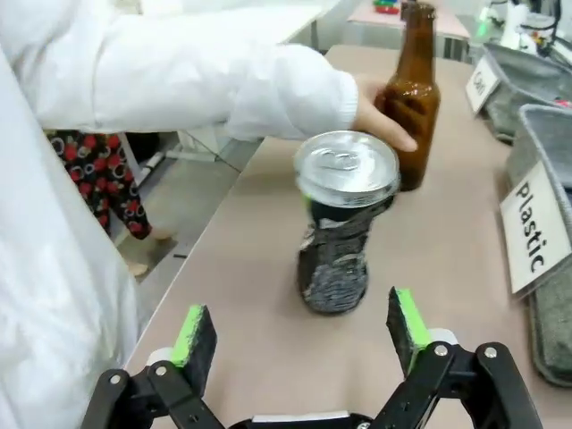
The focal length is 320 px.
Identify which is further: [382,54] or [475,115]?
[382,54]

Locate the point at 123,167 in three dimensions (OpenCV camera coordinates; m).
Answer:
(-0.609, -0.195, 1.096)

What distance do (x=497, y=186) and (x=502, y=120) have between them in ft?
0.416

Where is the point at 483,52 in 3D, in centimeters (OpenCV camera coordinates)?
(35.4, -30.1, 45.1)

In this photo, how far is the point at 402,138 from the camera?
10.73 inches

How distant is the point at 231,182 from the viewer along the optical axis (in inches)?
67.99

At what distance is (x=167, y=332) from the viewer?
0.239 metres

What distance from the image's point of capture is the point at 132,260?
4.514 feet

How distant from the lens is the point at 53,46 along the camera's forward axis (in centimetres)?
19.9

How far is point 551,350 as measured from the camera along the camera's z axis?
0.557ft

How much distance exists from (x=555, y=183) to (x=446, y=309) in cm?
14.4

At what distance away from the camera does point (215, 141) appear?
1820 millimetres

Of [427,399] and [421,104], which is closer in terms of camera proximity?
[427,399]

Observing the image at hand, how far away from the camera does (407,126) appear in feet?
0.903

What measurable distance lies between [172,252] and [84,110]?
4.065 ft

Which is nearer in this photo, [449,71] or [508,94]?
[508,94]

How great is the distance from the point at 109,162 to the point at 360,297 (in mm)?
1081

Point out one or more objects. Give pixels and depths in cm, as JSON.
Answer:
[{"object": "black can", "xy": [345, 222], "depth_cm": 16.6}]
